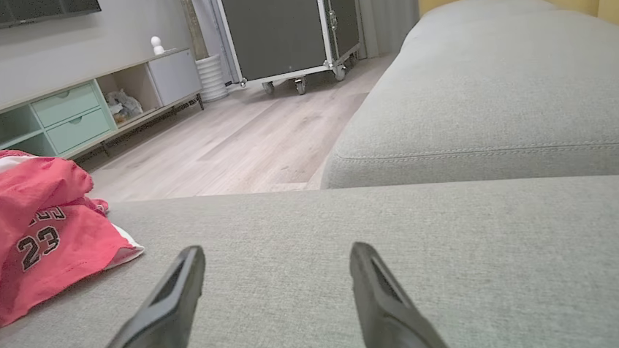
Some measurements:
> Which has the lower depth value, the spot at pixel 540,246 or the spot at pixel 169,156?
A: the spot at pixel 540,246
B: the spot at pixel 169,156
A
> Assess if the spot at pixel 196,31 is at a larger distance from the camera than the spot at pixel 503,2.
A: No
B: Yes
B
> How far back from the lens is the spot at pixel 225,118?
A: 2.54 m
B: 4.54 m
A
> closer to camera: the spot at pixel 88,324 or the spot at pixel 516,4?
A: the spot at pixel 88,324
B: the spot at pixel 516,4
A
